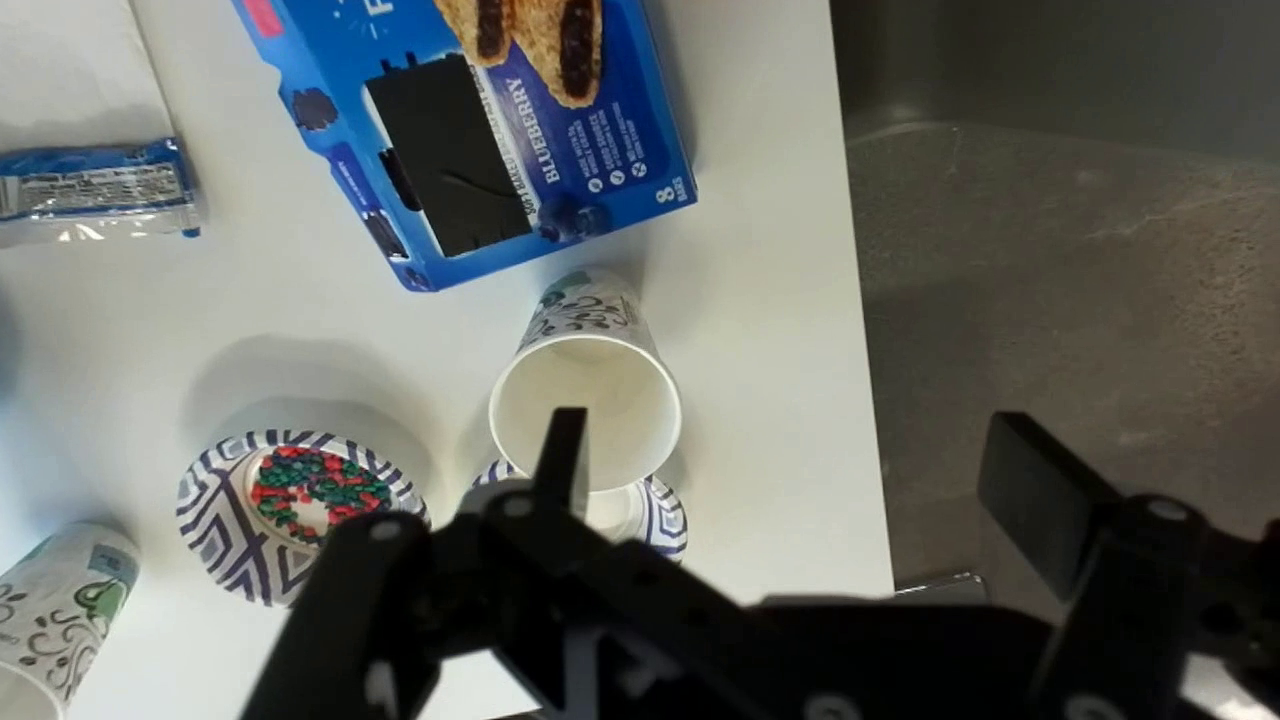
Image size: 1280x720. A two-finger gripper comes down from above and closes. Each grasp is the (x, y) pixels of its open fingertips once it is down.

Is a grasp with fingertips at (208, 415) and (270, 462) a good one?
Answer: Yes

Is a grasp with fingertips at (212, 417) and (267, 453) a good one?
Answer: Yes

